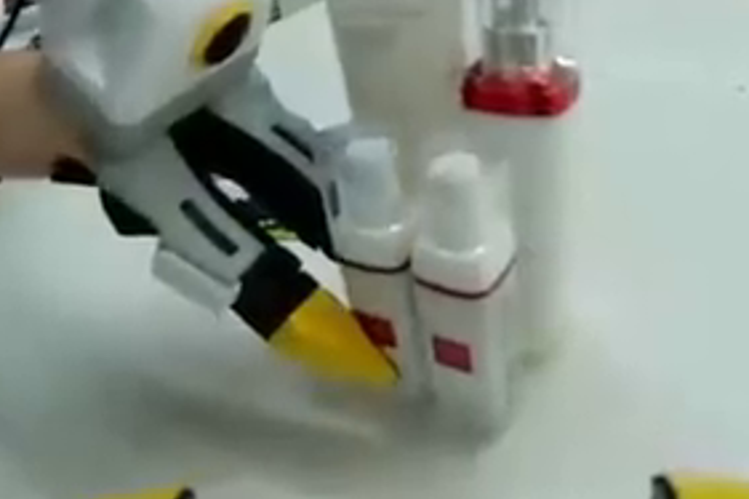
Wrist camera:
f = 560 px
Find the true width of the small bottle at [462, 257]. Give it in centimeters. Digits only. 2.9
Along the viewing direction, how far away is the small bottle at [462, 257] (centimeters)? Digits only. 16.4
